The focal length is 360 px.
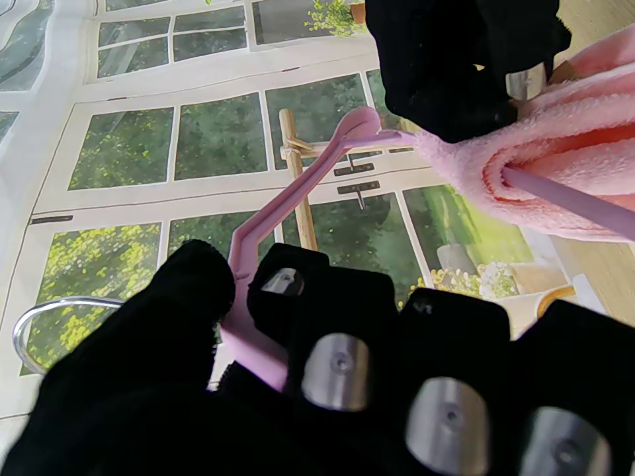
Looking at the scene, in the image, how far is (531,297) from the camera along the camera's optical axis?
0.562 metres

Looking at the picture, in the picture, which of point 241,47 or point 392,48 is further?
point 241,47

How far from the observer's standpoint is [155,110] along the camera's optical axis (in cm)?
71.7

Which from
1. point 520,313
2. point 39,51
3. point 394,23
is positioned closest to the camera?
point 394,23

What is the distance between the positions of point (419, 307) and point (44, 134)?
2.706ft

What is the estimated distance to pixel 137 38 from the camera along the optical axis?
804 millimetres

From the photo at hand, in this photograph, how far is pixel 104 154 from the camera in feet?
2.139

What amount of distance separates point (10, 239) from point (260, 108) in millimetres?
490

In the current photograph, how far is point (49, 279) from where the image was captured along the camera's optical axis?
52.0 centimetres

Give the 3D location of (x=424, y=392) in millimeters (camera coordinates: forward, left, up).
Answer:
(63, -19, -27)

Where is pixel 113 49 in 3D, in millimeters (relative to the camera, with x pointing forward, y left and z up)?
(785, 455, 419)

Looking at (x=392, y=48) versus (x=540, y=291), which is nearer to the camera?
(x=392, y=48)

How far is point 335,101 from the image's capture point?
72.9 centimetres

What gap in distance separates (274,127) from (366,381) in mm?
690

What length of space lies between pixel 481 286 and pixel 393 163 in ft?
0.872

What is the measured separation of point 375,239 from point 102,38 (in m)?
0.767

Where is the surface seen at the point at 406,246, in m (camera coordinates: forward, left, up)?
(0.590, -0.143, -0.014)

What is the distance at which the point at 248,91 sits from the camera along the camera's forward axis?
747 millimetres

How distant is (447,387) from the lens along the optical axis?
0.204ft

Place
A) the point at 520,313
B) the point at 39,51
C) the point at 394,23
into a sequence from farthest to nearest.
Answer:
1. the point at 39,51
2. the point at 520,313
3. the point at 394,23

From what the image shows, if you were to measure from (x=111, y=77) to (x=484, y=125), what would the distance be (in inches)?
32.41

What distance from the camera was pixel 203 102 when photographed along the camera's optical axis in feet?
2.409

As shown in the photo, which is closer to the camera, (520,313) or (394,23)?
(394,23)
